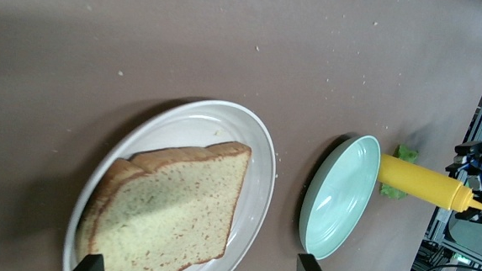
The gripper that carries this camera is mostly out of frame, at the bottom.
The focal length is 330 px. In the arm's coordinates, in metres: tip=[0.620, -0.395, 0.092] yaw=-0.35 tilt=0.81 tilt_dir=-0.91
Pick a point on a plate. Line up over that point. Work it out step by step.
Plate: at (262, 176)
Spot straight below the gripper: (127, 191)
Gap right in the image ~ 0.140 m
Gap up in the image ~ -0.056 m (as if seen from straight overhead; perspective puts the point's pixel above the landing spot)
Image right, in the arm's axes = (cos(yaw), sin(yaw)) = (cos(-0.35), sin(-0.35)) = (0.939, -0.343)
Image up, in the arm's axes = (-sin(yaw), cos(yaw)) = (0.343, 0.939)
Move = gap right * image right + gap up * image up = 0.140 * (0.939, -0.343) + (-0.056) * (0.343, 0.939) = (0.112, -0.101) m
Target = tip + move = (0.620, -0.395) + (0.112, -0.101) = (0.732, -0.496) m
Length of the move = sqrt(0.112**2 + (-0.101)**2) = 0.151 m
Lined up already (within 0.02 m)? 0.151 >= 0.02, so no
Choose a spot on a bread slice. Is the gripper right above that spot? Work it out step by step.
Bread slice: at (165, 222)
Spot straight below the gripper: (127, 191)
Gap right in the image ~ 0.026 m
Gap up in the image ~ -0.044 m
Image right, in the arm's axes = (cos(yaw), sin(yaw)) = (cos(-0.35), sin(-0.35)) = (0.939, -0.343)
Image up, in the arm's axes = (-sin(yaw), cos(yaw)) = (0.343, 0.939)
Move = gap right * image right + gap up * image up = 0.026 * (0.939, -0.343) + (-0.044) * (0.343, 0.939) = (0.009, -0.050) m
Target = tip + move = (0.620, -0.395) + (0.009, -0.050) = (0.629, -0.445) m
Length of the move = sqrt(0.009**2 + (-0.050)**2) = 0.051 m
Lined up (within 0.02 m)? 0.051 >= 0.02, so no
